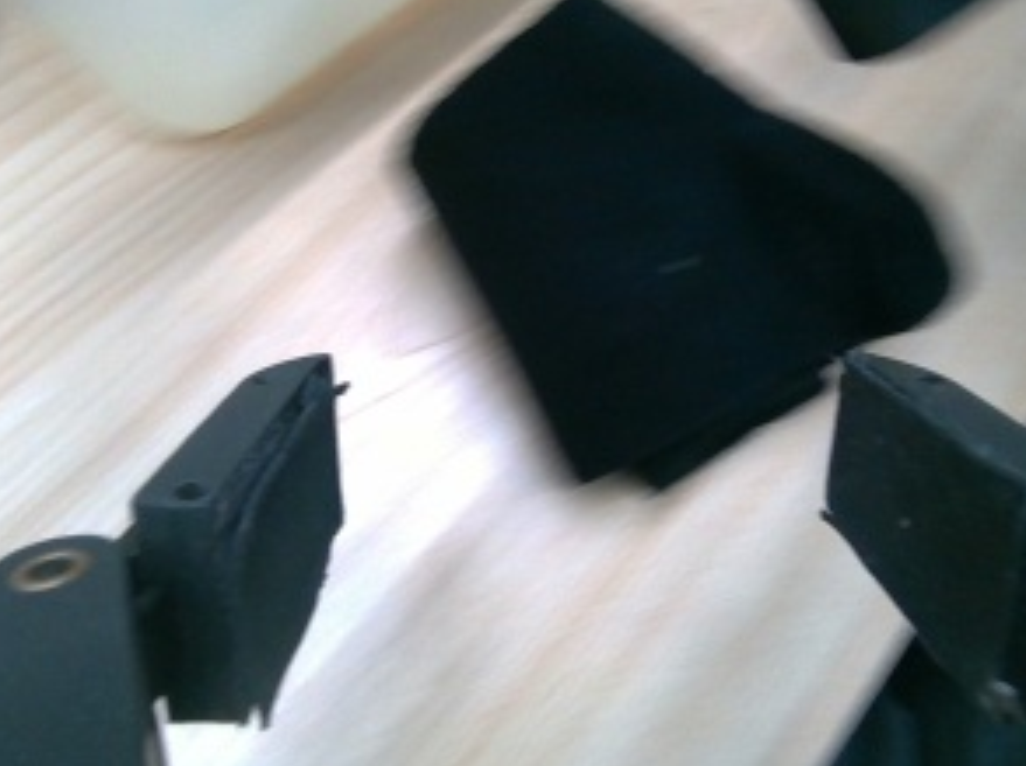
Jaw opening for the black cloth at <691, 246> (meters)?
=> 0.091 m
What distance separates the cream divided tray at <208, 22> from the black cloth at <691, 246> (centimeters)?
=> 12.1 cm
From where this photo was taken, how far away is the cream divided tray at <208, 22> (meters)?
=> 0.165 m
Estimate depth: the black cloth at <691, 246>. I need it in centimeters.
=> 18.3 cm
